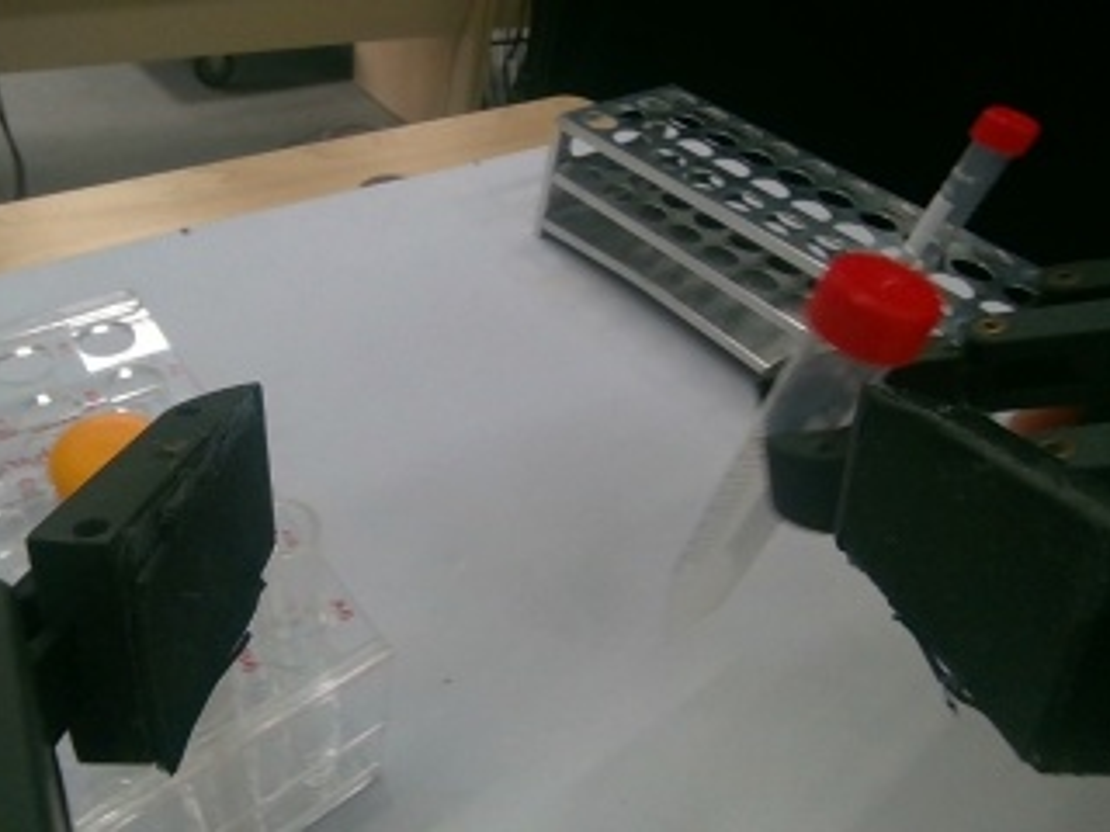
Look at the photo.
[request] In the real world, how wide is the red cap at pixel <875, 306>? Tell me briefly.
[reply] 0.020 m, roughly.
